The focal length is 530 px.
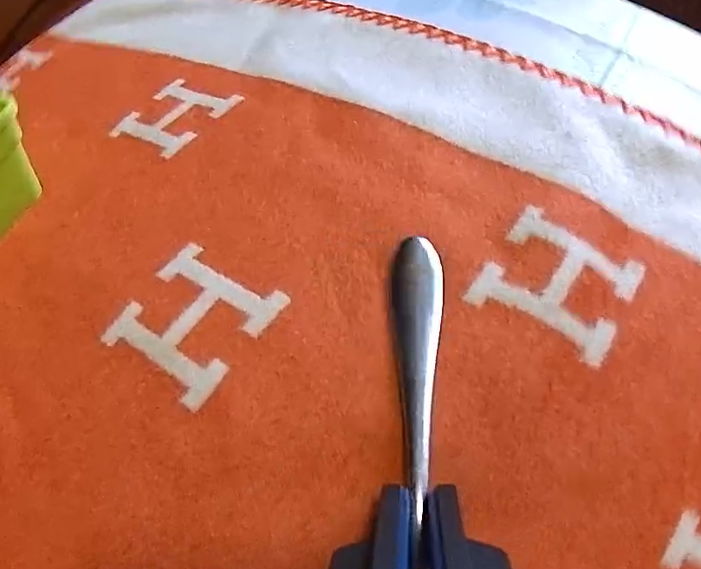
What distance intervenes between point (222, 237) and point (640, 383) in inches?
5.51

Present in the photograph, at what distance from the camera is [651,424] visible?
127 mm

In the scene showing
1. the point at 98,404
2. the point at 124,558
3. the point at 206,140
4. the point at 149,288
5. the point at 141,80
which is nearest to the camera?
the point at 124,558

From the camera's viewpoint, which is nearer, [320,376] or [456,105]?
[320,376]

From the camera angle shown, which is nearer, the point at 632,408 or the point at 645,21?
the point at 632,408

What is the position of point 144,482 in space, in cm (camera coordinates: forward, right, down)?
(13.1, -5.8, 5.2)

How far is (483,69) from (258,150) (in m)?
0.106

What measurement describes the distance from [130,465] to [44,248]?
0.332 ft

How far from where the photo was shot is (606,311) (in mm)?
148

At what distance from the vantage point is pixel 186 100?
22.4cm

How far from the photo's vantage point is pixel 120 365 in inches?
5.99

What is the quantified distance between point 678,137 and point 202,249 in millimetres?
198

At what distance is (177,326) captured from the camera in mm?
158

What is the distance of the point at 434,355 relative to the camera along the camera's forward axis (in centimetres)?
14.4

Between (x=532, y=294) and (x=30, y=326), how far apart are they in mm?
170

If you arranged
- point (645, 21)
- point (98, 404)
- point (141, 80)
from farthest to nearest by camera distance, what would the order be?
1. point (645, 21)
2. point (141, 80)
3. point (98, 404)

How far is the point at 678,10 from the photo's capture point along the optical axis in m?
0.588

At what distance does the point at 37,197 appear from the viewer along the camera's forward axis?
20.2cm

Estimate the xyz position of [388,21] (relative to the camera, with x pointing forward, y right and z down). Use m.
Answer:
(0.249, 0.016, -0.137)

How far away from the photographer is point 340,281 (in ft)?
0.529

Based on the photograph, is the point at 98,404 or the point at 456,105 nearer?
the point at 98,404

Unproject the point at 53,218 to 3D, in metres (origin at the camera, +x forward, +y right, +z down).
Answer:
(0.193, -0.122, -0.031)

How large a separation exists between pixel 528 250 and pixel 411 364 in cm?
5.6
